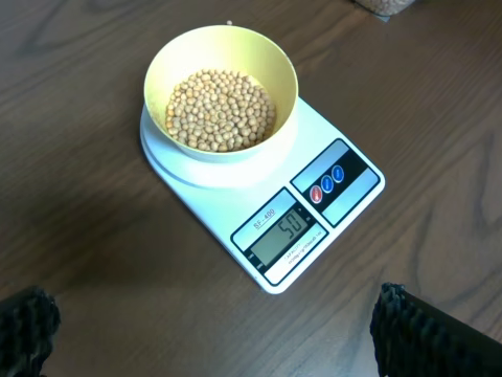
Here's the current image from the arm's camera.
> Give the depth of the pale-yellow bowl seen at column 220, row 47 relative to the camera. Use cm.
29.7 cm
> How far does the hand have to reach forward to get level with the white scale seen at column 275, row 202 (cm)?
18.7 cm
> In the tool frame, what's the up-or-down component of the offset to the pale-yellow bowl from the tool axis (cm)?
up by 5.3 cm
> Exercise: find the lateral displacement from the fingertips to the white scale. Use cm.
right by 5.1 cm
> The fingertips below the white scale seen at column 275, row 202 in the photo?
yes
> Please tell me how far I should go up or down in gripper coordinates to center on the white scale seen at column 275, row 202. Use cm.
down by 6.7 cm
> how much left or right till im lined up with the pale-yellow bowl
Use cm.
right by 0.3 cm
